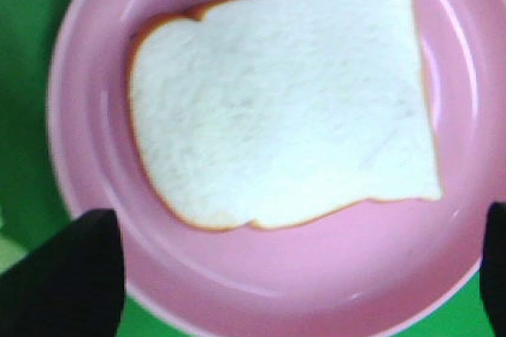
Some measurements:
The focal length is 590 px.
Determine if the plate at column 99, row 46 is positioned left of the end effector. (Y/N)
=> Y
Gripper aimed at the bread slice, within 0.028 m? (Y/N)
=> Y
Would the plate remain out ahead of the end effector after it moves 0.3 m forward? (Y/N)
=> N
